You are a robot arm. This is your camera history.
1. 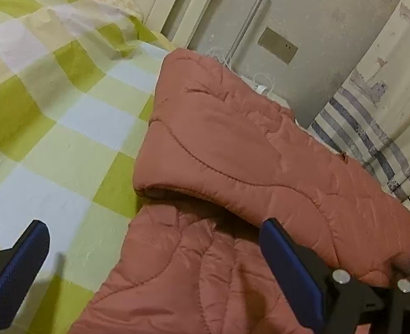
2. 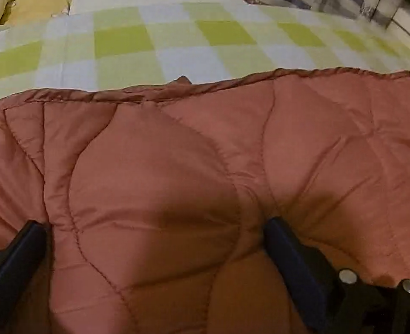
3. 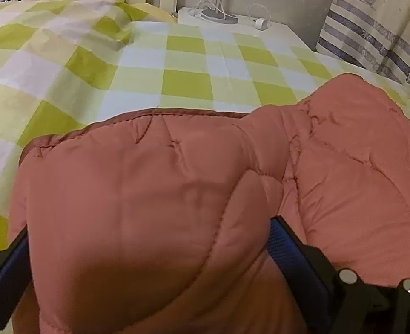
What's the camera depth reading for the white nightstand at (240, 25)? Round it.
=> Around 91 centimeters.
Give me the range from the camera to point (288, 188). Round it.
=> Around 14 centimeters.
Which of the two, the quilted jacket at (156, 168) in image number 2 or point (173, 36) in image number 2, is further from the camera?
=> Point (173, 36) in image number 2.
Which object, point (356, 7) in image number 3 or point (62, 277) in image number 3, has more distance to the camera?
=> Point (356, 7) in image number 3.
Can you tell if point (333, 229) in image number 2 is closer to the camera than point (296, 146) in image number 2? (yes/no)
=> Yes.
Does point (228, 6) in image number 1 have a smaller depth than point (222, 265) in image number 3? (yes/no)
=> No.
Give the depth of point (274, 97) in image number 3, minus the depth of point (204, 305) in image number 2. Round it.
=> 22 centimeters.
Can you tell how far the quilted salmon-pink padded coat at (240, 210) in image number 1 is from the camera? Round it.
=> Around 15 centimeters.
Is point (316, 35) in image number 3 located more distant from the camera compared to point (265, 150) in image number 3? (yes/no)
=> Yes.
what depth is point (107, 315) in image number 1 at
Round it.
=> Around 9 centimeters.
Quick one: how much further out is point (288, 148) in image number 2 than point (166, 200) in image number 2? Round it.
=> Around 3 centimeters.
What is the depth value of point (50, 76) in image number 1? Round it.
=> Around 20 centimeters.
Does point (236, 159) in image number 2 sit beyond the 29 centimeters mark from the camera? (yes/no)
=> No.
